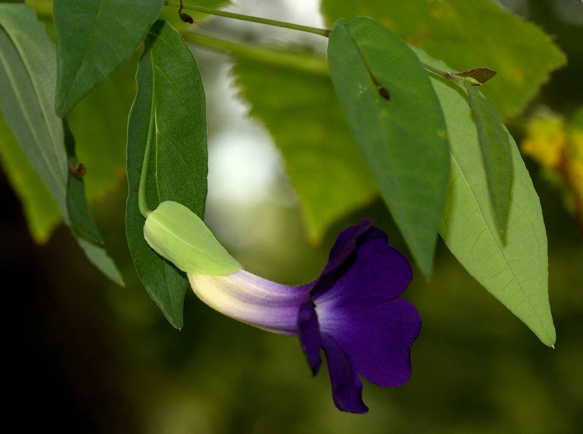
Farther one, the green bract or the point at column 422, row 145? That would be the green bract.
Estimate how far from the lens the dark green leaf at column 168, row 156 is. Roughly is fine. I'd estimate 165 mm.
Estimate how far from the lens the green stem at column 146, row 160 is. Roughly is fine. Its depth is about 160 mm.
